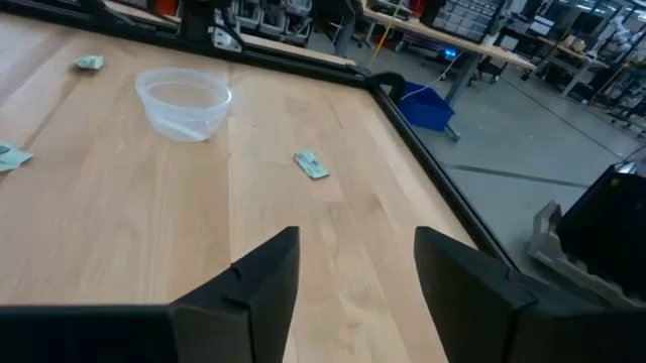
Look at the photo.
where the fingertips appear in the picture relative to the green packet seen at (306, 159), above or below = below
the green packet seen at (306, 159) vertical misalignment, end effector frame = 6.8 centimeters down
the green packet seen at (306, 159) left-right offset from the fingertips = 3.6 centimeters to the left
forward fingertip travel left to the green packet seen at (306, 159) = 32.6 centimeters
